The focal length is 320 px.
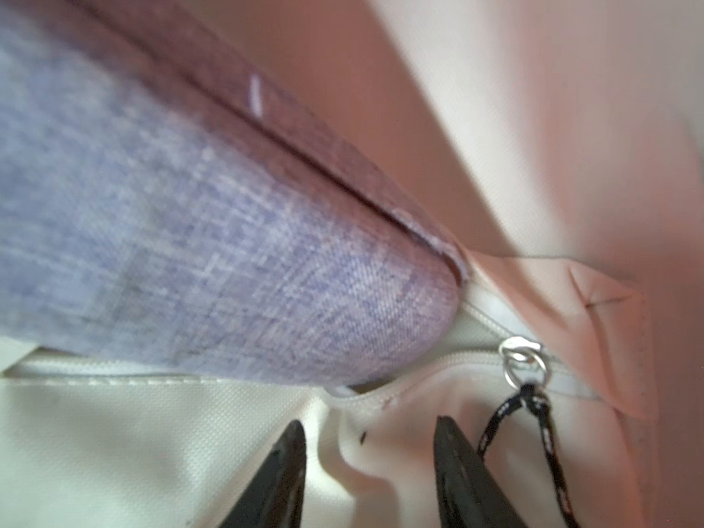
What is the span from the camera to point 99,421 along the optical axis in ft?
0.322

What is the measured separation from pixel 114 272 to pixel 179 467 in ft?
0.238

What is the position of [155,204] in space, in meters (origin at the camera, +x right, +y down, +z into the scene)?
(-0.030, -0.009, 0.050)

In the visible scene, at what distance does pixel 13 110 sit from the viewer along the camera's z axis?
0.041 metres

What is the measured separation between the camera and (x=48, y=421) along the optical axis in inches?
3.77

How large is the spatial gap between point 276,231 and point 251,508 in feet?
0.170

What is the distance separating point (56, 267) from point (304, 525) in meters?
0.098

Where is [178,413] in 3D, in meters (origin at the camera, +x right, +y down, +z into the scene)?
(-0.053, 0.043, 0.101)

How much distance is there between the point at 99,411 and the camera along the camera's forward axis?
99 mm

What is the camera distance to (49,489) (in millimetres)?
93

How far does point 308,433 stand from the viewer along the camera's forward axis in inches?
4.04

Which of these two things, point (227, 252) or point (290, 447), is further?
point (290, 447)

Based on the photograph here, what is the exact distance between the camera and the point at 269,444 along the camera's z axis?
10.3cm

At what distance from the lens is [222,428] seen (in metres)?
0.101

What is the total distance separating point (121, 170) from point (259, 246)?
22 mm

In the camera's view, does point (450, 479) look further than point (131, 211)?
Yes

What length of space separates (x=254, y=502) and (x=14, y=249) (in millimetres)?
58

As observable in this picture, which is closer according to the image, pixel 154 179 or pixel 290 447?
pixel 154 179

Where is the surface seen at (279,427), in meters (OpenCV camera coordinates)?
(-0.023, 0.049, 0.103)

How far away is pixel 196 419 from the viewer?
0.101 m
